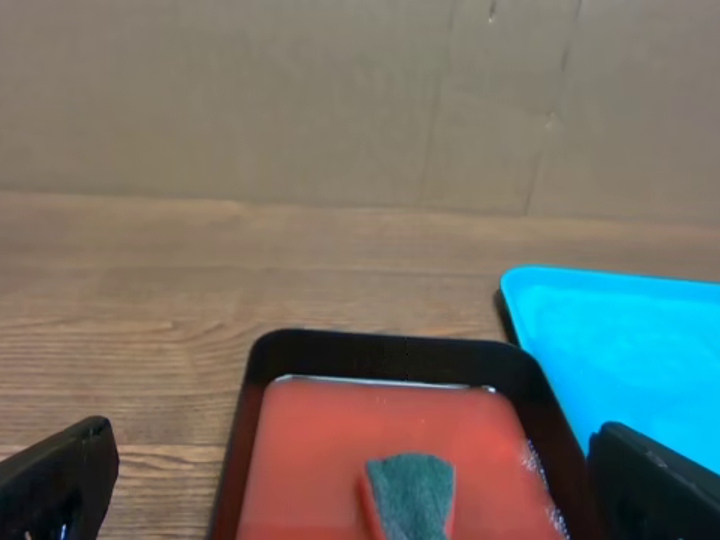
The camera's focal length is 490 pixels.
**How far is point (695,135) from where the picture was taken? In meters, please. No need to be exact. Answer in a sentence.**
Seen from the camera, point (695,135) lies at a depth of 0.62 m.

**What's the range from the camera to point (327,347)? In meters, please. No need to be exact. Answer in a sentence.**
Point (327,347) has a depth from the camera of 0.33 m.

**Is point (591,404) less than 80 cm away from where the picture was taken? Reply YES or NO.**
YES

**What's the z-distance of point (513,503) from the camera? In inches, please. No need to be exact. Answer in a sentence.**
The estimated depth of point (513,503) from the camera is 11 in.

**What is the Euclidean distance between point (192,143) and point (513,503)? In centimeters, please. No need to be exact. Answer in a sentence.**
Between point (192,143) and point (513,503), the distance is 49 cm.

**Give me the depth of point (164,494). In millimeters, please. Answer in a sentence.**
Point (164,494) is at a depth of 257 mm.

